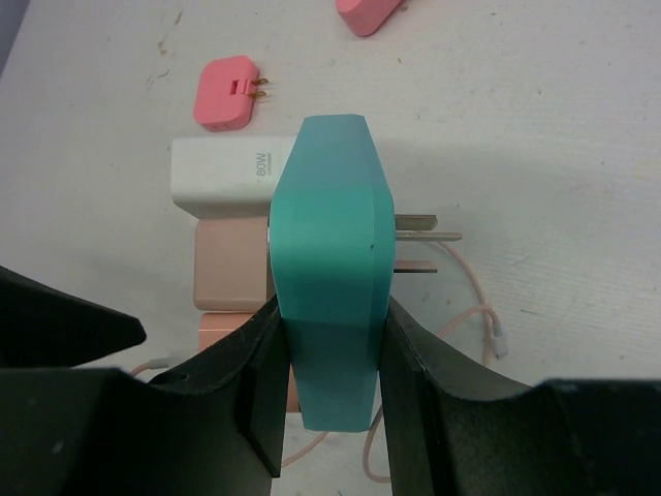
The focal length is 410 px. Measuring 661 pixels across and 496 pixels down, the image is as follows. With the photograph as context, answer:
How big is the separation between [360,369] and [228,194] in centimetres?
9.1

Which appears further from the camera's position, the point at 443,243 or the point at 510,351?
the point at 443,243

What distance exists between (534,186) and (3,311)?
0.956 feet

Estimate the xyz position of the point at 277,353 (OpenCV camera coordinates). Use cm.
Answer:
(-1.6, 2.6, 10.7)

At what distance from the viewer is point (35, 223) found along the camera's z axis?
0.452 meters

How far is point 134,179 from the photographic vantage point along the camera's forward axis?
40.3 centimetres

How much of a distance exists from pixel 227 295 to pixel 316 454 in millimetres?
165

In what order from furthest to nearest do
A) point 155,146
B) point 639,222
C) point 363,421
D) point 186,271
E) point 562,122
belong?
point 155,146 → point 186,271 → point 562,122 → point 639,222 → point 363,421

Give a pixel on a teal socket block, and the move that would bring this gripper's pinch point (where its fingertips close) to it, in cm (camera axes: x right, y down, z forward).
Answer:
(331, 258), offset (-0.1, -1.7, -4.9)

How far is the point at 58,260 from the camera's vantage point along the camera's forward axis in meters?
0.423

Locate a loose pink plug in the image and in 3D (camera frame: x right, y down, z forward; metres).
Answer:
(227, 91), at (-0.098, -0.144, 0.358)

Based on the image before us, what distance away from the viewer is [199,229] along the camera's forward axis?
171 mm

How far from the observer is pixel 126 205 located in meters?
0.400

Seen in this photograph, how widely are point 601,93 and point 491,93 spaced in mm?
67

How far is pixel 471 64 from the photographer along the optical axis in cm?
29.2

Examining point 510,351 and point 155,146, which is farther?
point 155,146

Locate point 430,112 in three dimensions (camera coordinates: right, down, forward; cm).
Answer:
(6.7, -10.4, 29.7)

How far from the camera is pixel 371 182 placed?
0.353 ft

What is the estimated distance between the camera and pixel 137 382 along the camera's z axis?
3.9 cm
